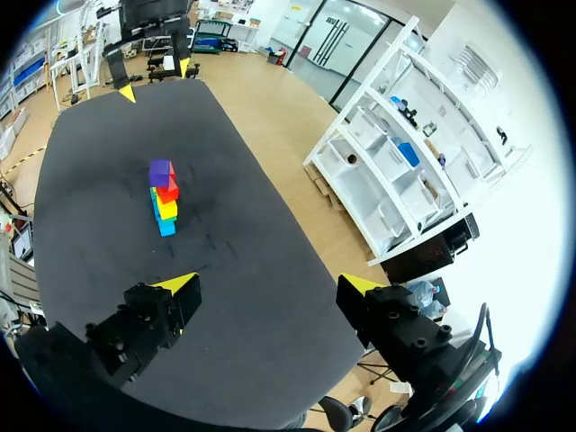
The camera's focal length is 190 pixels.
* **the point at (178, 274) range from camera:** 31.0 centimetres
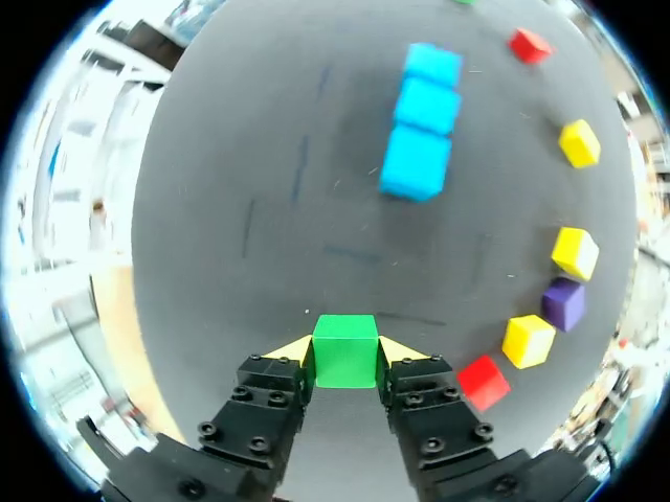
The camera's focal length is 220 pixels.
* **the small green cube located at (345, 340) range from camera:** 9.4 centimetres
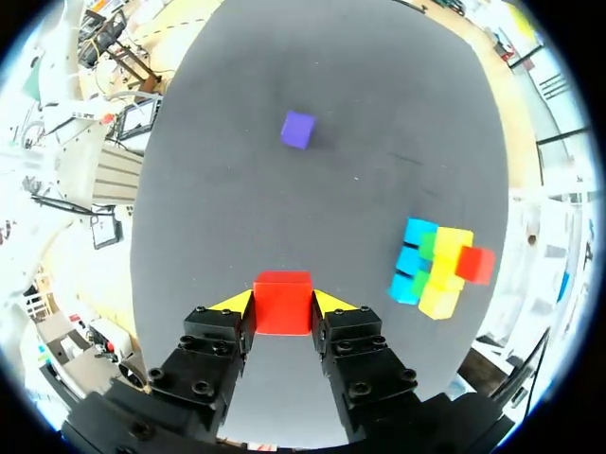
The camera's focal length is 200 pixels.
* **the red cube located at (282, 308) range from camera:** 9.5 centimetres
